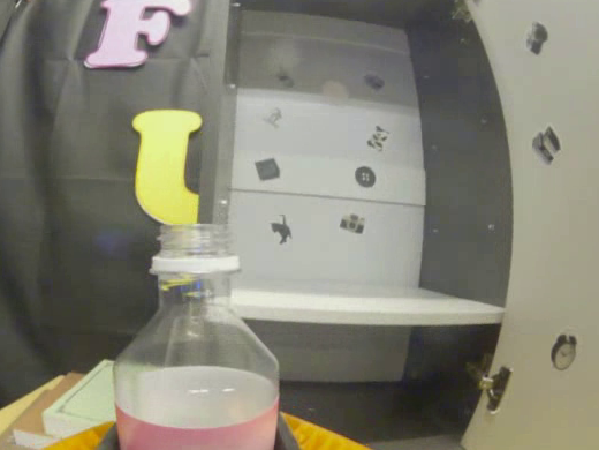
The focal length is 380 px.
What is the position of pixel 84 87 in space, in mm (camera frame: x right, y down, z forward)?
(-556, -443, 815)

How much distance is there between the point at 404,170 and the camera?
0.688 meters

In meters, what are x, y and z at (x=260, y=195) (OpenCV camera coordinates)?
(-0.067, -0.059, 0.645)

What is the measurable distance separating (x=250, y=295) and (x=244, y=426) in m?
0.311

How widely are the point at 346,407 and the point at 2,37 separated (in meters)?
1.463

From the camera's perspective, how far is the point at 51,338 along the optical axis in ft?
2.388

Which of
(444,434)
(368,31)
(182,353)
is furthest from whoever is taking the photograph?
(368,31)

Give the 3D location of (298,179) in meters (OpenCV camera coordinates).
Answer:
(0.001, -0.092, 0.657)

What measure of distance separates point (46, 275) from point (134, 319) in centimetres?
25.7

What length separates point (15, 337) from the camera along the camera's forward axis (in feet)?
2.298

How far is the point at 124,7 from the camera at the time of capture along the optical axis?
883 millimetres

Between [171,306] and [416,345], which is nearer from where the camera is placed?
[171,306]

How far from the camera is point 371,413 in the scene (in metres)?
0.487

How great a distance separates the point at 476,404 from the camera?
0.406 metres

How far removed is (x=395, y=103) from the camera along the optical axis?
27.63 inches

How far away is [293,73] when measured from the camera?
2.227 feet

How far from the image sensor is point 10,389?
69.0 cm

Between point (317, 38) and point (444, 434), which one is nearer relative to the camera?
point (444, 434)

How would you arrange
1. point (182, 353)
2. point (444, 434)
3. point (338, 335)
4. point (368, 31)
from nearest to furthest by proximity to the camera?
point (182, 353), point (444, 434), point (338, 335), point (368, 31)

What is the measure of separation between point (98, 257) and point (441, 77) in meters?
0.854

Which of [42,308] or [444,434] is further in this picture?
[42,308]

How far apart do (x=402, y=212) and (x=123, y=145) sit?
0.662 metres

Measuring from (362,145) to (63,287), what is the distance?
30.16 inches
